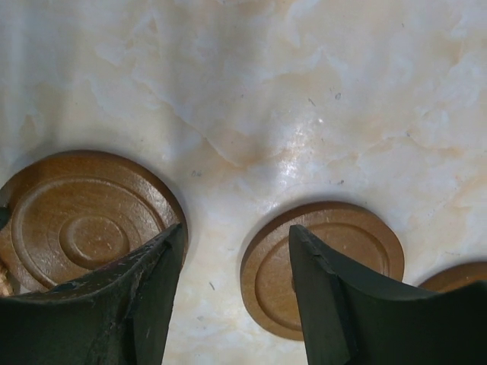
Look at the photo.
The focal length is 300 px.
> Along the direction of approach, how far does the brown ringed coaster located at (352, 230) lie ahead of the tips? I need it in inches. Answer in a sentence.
The remaining forward travel before the fingers are even with the brown ringed coaster located at (352, 230) is 0.7 inches.
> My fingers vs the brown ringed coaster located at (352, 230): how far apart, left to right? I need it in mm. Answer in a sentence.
In the left-right direction, the brown ringed coaster located at (352, 230) is displaced from the claw by 72 millimeters to the right.
